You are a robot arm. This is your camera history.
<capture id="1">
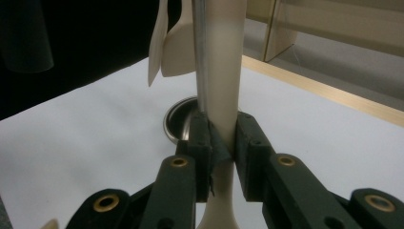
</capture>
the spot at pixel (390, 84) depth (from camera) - 64.0 in.
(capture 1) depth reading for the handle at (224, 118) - 3.7 in.
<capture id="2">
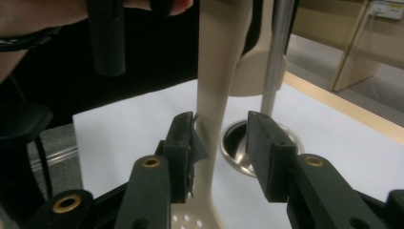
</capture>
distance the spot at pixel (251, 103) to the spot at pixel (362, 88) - 72.0 in.
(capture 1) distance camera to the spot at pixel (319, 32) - 58.7 in.
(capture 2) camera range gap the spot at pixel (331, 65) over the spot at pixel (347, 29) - 20.4 in.
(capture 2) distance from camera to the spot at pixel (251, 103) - 18.7 in.
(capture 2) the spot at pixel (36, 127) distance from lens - 11.7 in.
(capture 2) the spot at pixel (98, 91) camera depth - 35.1 in.
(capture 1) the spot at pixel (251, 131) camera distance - 3.4 in.
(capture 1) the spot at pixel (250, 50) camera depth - 80.0 in.
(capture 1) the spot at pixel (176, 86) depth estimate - 18.0 in.
